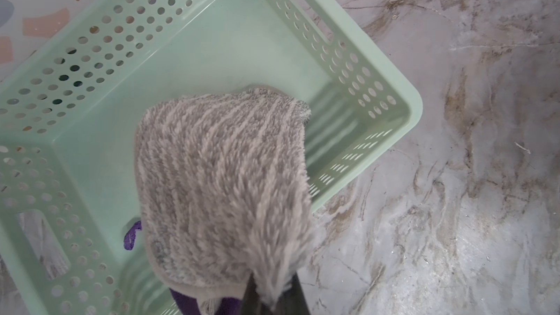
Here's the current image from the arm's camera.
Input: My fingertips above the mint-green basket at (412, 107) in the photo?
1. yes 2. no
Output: 2.
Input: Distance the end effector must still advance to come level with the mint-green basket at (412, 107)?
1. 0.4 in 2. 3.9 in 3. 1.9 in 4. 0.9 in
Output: 2.
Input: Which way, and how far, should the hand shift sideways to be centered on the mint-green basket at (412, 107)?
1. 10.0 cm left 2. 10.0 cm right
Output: 2.
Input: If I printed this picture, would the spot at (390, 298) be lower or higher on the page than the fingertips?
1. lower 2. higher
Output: 1.
